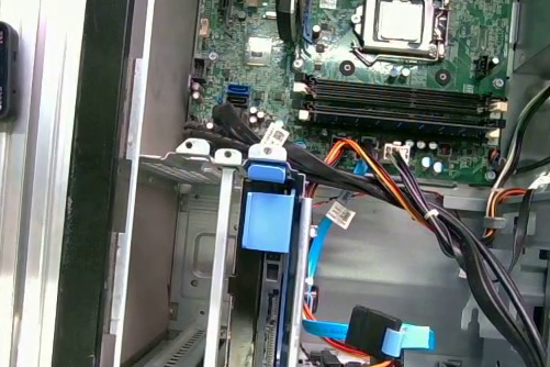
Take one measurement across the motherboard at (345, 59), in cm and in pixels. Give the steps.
Physical size ≈ 24.6 cm
Edges: (196, 48), (507, 72)
Size in pixels = √((507 − 196)² + (72 − 48)²) = 312 px
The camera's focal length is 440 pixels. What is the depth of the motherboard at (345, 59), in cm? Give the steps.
Depth = focal length × physical size ÷ size in pixels = 440 × 24.6 ÷ 312 = 34.7 cm
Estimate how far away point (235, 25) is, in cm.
34.1
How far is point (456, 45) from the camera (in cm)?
33.9
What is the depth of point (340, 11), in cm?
34.1
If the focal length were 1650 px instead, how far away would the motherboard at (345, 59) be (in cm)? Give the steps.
Depth = focal length × physical size ÷ size in pixels = 1650 × 24.6 ÷ 312 = 130.1 cm
